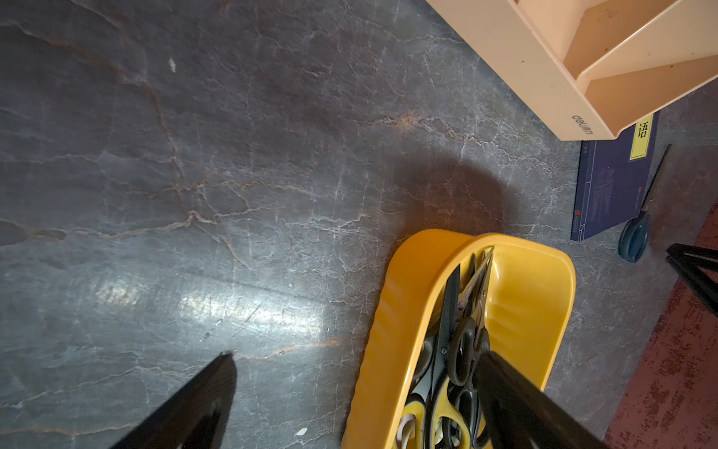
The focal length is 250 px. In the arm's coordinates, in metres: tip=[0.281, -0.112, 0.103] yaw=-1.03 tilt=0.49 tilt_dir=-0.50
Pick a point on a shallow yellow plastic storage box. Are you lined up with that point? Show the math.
Shallow yellow plastic storage box: at (532, 286)
Spot straight below the gripper: (300, 271)
Error right in the picture ≈ 0.204 m
Error up in the picture ≈ -0.036 m
Picture right, in the arm's axes = (cos(yaw), sin(yaw)) = (cos(-1.03), sin(-1.03)) = (0.515, -0.857)
Picture up, in the arm's axes = (-sin(yaw), cos(yaw)) = (0.857, 0.515)
Move = error right × picture right + error up × picture up = 0.204 × (0.515, -0.857) + (-0.036) × (0.857, 0.515) = (0.074, -0.193) m
Goal = tip + move = (0.281, -0.112) + (0.074, -0.193) = (0.355, -0.305) m
Distance to move = √(0.074² + (-0.193)²) = 0.207 m
Lined up (within 0.02 m)? 0.207 ≥ 0.02, so no
